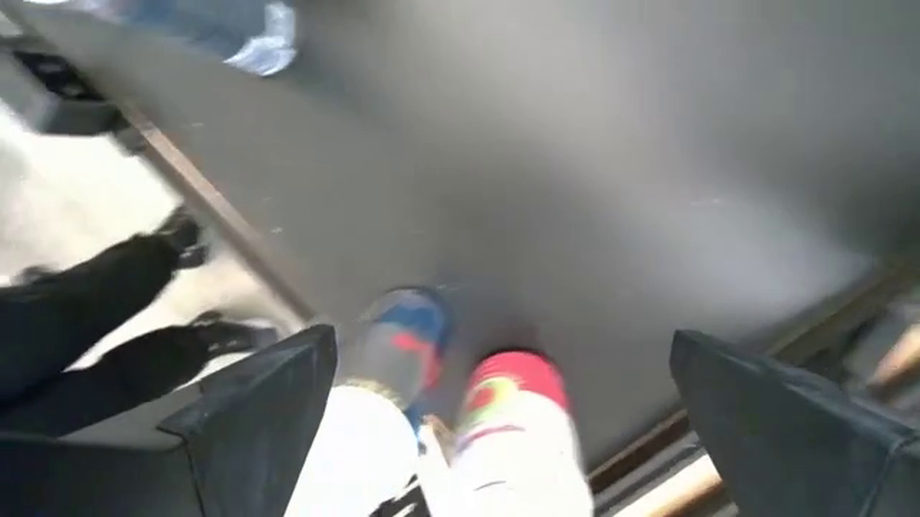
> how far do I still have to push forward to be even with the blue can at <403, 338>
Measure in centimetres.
Roughly 11.8 cm.
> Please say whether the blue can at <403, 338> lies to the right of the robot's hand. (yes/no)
No.
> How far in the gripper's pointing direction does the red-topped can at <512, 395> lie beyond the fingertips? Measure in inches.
Roughly 4.5 in.
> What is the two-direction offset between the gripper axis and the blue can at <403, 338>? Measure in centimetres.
4.1 cm to the left, 6.7 cm down.
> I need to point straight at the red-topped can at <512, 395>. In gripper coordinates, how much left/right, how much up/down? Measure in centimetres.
1.6 cm to the right, 9.9 cm down.
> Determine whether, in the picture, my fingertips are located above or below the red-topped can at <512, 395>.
Above.
